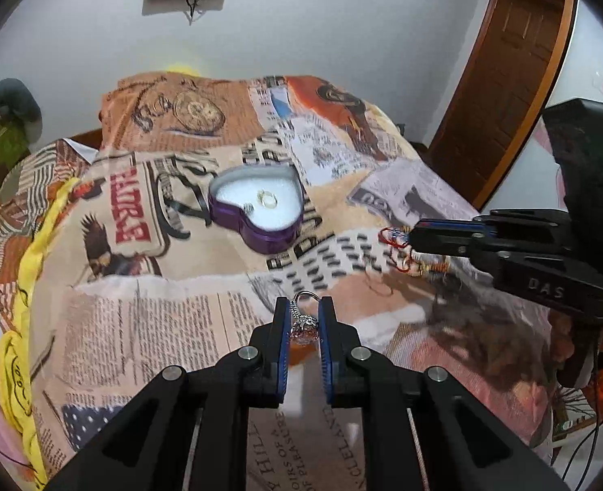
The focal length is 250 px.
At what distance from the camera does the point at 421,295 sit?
0.186 metres

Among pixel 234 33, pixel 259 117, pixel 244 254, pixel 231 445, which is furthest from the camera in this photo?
pixel 234 33

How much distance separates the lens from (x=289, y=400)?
0.128 metres

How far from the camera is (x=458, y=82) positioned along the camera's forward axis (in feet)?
4.781

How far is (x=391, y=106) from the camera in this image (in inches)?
64.57

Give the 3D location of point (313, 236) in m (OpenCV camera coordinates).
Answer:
(0.011, -0.009, 0.244)

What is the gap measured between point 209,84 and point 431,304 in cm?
72.7

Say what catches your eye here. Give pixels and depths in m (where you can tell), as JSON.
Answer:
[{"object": "purple heart-shaped box", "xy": [265, 241], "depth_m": 0.224}, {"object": "pink stone", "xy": [304, 328], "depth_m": 0.121}, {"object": "wooden door", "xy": [504, 74]}, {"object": "gold ring", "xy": [268, 200]}, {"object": "yellow cloth", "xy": [17, 346]}]

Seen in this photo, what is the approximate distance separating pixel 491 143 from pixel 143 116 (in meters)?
2.080

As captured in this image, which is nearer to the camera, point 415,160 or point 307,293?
point 307,293

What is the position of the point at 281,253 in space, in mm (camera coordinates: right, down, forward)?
(-19, 7, 242)

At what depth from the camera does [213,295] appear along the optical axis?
0.630 feet

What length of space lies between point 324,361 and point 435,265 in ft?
0.585

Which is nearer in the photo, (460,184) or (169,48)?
(169,48)

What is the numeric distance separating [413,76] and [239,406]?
2.115 metres

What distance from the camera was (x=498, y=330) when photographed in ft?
0.481

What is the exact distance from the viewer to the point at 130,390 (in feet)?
0.404

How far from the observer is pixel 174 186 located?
0.254m
